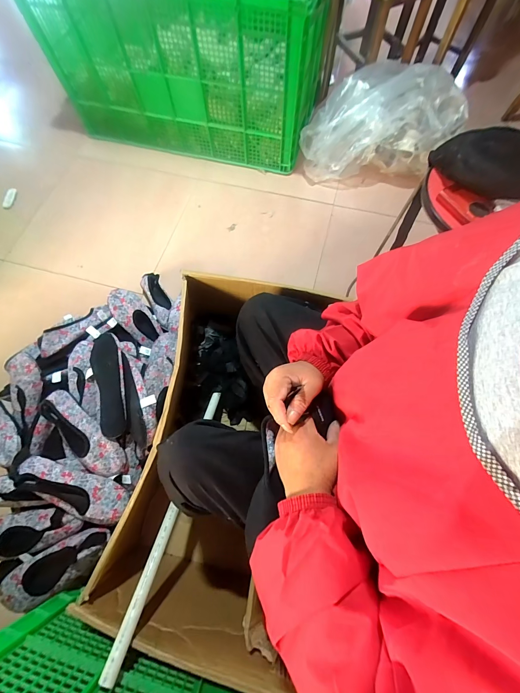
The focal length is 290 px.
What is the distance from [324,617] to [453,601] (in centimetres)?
15.9

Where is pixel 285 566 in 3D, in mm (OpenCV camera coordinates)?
(27, 230, 305)

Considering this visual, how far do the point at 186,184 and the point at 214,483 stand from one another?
4.046 ft

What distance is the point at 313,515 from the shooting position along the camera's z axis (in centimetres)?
31.5

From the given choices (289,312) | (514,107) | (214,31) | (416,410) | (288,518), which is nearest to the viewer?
(416,410)

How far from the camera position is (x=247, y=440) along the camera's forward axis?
46.1 centimetres

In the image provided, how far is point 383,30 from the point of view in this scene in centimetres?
103.6

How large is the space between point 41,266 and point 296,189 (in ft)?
3.605

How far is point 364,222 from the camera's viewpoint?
1202 millimetres

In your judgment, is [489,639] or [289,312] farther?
[289,312]

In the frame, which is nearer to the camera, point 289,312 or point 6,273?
point 289,312

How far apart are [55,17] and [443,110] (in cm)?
147.6

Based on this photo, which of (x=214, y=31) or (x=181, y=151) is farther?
(x=181, y=151)

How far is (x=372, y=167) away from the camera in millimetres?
1199

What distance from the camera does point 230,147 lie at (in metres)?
1.262

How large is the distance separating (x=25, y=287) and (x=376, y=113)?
1.468m

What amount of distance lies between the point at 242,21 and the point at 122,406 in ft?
4.081

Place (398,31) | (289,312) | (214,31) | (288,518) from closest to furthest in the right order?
1. (288,518)
2. (289,312)
3. (214,31)
4. (398,31)

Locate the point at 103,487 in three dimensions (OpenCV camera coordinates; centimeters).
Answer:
(-36.2, 32.5, 67.4)

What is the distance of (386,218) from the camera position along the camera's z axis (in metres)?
1.205

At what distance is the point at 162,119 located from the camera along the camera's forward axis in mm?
1213

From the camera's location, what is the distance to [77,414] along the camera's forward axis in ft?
2.355

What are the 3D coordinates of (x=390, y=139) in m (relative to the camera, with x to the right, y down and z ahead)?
(0.488, -0.777, 1.094)
